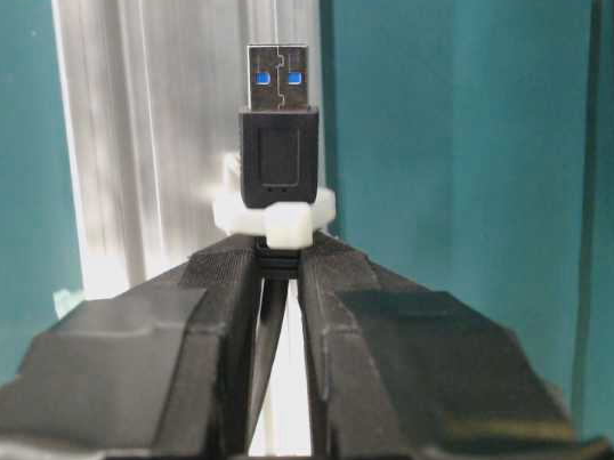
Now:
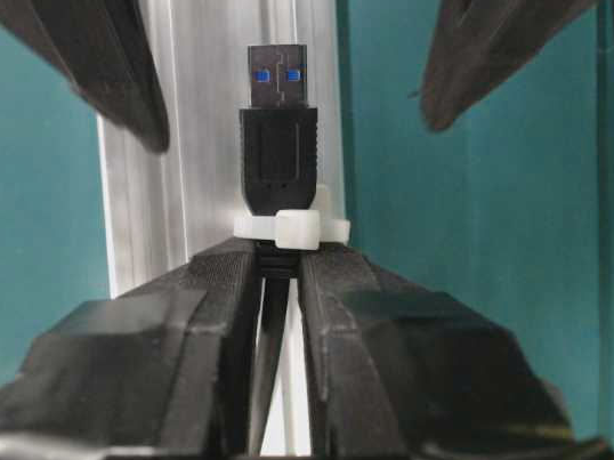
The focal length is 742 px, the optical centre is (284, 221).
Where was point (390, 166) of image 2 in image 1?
[373, 122]
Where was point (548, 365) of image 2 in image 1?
[526, 320]
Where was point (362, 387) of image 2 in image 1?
on the gripper
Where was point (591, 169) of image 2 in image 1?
[580, 124]
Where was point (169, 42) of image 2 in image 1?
out of view
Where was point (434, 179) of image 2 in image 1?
[417, 136]
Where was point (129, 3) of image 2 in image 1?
moved
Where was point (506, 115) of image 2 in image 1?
[494, 68]
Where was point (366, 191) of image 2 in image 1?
[347, 148]
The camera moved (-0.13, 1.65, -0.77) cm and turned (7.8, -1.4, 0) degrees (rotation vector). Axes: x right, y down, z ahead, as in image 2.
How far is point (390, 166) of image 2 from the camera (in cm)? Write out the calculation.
Match in image 1: (373, 122)
Lens distortion: small
With the camera's turn undone = (373, 122) rotated by (-7.8, 1.4, 0) degrees = (391, 223)
Shift in y = 223 - 166 = 57 px
Pixels from centre = 223 - 221 = 2 px
Depth = (focal length * move down - pixels from centre * move ahead) / shift = (742 * 1.65 - 2 * (-0.77)) / 57 = (1224.3 - (-1.54)) / 57 = 1225.84 / 57 = 21.5 cm
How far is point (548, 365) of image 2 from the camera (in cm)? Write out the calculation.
Match in image 1: (526, 320)
Lens distortion: small
With the camera's turn undone = (526, 320) rotated by (-7.8, 1.4, 0) degrees = (553, 427)
Shift in y = 427 - 365 = 62 px
Pixels from centre = 427 - 221 = 206 px
Depth = (focal length * move down - pixels from centre * move ahead) / shift = (742 * 1.65 - 206 * (-0.77)) / 62 = (1224.3 - (-158.62)) / 62 = 1382.92 / 62 = 22.3 cm
